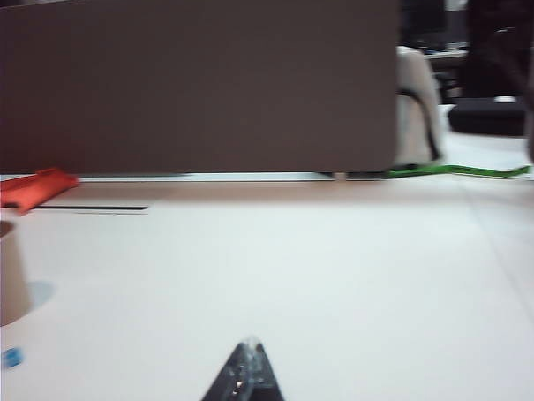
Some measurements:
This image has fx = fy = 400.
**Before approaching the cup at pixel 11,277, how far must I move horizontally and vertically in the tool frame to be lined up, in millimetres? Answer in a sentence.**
To center the cup at pixel 11,277 on the tool axis, the gripper moves 278 mm to the left and 212 mm down.

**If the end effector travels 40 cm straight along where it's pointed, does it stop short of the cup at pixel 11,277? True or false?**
False

